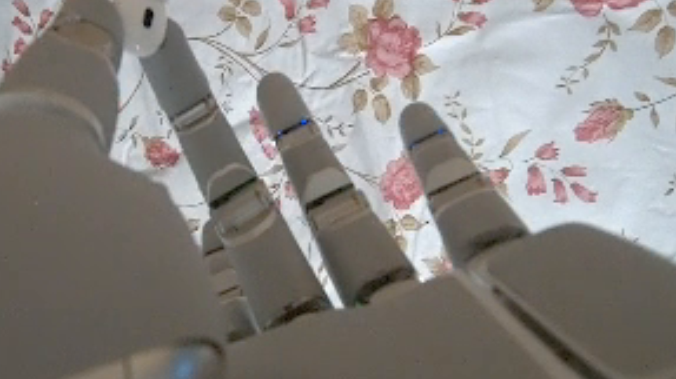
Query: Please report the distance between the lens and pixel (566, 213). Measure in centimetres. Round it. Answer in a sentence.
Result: I'd say 57cm.
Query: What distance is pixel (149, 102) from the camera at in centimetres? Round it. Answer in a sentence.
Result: I'd estimate 57cm.
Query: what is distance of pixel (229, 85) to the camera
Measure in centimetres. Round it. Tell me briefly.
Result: About 56cm from the camera.
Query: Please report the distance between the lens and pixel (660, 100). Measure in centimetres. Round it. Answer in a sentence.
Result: I'd say 54cm.
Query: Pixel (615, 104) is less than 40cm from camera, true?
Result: Nope.
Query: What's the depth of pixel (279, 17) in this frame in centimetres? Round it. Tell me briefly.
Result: About 53cm from the camera.
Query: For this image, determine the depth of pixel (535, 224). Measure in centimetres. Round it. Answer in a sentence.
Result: That's 57cm.
